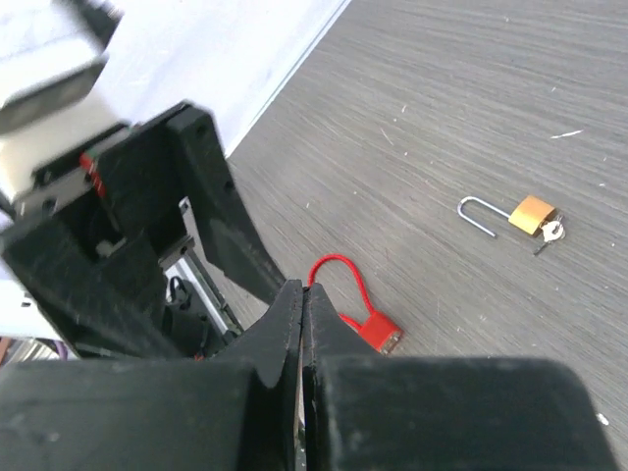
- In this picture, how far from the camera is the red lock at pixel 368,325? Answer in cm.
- About 40.4 centimeters
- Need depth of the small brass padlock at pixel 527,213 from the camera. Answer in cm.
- About 36.5 centimeters
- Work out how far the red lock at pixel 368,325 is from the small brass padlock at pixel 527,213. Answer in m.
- About 0.173 meters
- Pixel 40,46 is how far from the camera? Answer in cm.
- About 14.1 centimeters
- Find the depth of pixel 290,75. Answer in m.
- About 0.692 meters
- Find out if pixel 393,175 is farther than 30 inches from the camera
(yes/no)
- No
